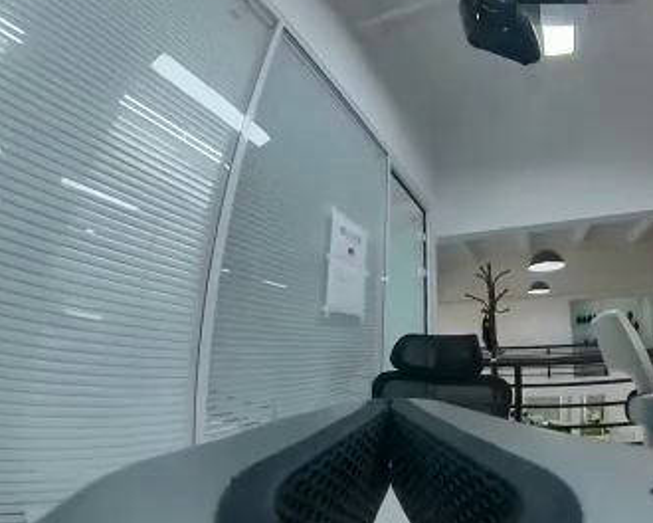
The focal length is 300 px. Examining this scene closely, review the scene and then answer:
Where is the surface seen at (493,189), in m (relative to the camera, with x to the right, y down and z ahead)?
(1.494, -0.663, 2.369)

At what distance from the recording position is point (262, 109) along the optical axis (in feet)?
3.30

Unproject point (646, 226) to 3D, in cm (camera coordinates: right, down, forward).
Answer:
(568.9, -60.2, 348.1)

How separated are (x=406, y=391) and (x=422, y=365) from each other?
0.383ft

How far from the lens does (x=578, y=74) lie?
1839mm

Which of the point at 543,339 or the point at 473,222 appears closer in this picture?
the point at 473,222

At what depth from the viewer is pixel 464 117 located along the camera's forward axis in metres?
2.68

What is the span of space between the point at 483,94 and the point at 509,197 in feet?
3.39

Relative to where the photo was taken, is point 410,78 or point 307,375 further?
point 410,78

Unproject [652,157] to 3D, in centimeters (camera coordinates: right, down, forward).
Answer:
(275.6, -91.2, 154.9)

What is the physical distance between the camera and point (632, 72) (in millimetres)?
1573

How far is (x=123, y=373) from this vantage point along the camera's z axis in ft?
1.98

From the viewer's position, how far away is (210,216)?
0.83 meters

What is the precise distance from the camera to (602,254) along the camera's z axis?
4.09 meters

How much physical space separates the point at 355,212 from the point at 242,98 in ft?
2.46

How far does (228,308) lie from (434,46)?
2.43 metres

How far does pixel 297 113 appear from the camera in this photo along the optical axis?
1163mm

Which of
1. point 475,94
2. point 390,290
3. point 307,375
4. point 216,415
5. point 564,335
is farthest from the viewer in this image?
point 564,335

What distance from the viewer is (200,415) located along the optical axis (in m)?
0.72

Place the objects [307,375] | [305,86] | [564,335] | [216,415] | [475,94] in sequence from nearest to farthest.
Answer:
[216,415]
[307,375]
[305,86]
[475,94]
[564,335]

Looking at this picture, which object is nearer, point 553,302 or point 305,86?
point 305,86

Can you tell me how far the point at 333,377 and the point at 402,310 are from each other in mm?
920

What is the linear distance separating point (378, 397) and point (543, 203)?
2177 millimetres
